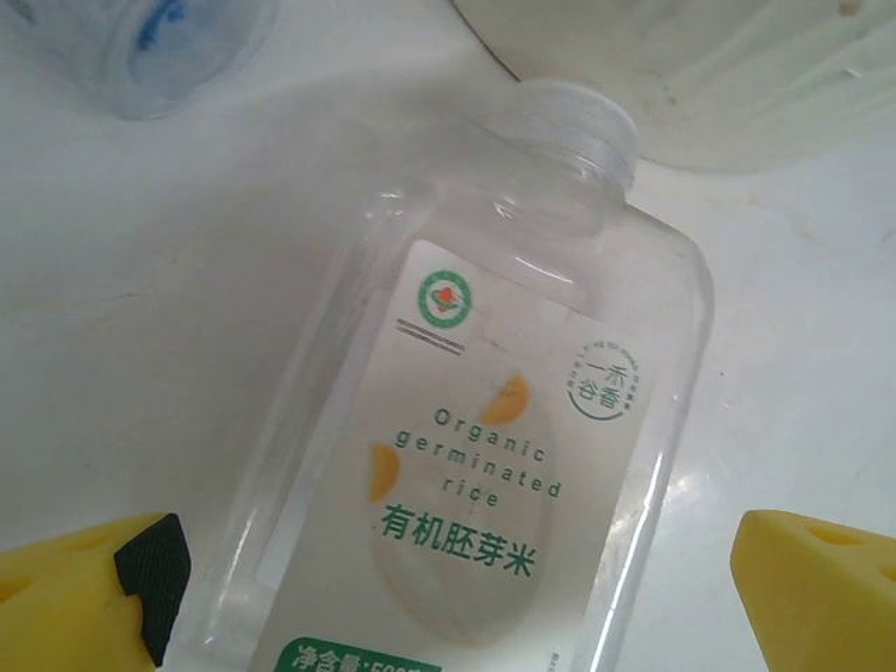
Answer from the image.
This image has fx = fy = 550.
Prompt: To get my fingers lined up with the uncapped bottle located at (464, 462), which way and how far do I move sideways? Measure in mm.
Response: 1 mm to the right

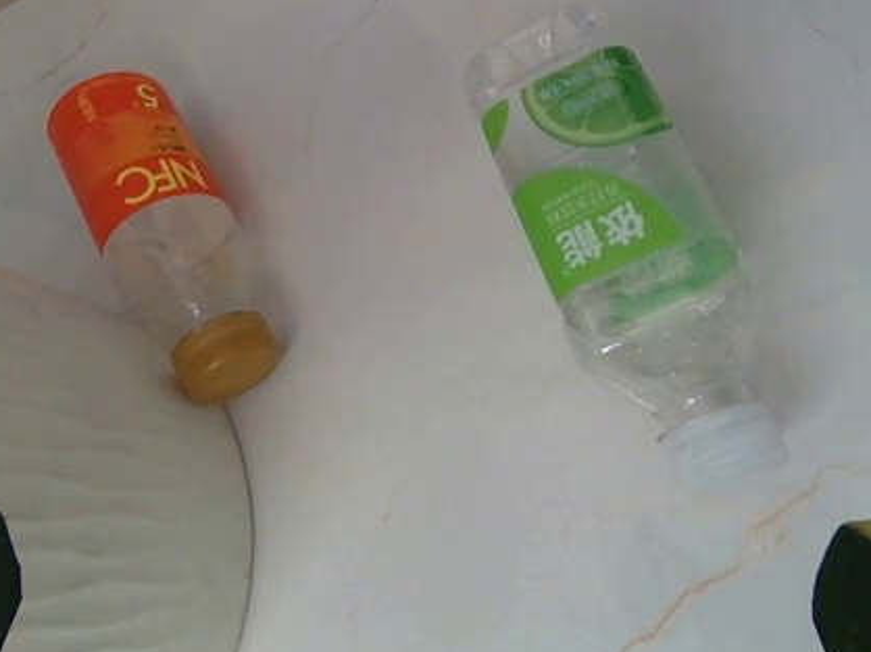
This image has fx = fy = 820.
Prompt: To get my fingers lined up with the green-labelled bottle located at (628, 242), which way and how far do I move sideways? Measure in mm.
Response: 64 mm to the right

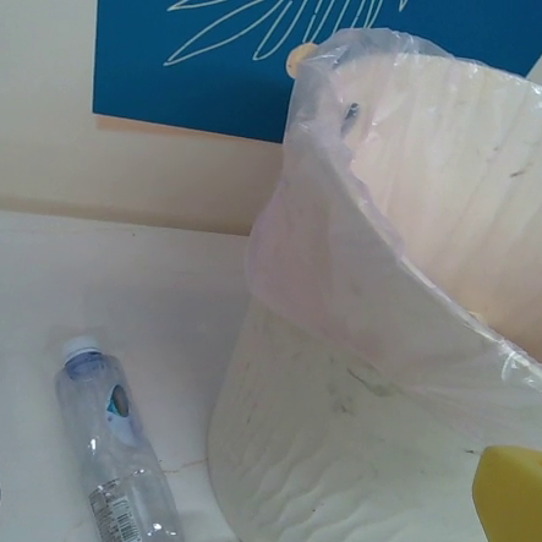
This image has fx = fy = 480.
Prompt: To get my fingers lined up with the white cap located at (81, 348), which way and how far do I move sideways? Measure in mm.
Response: 122 mm to the left

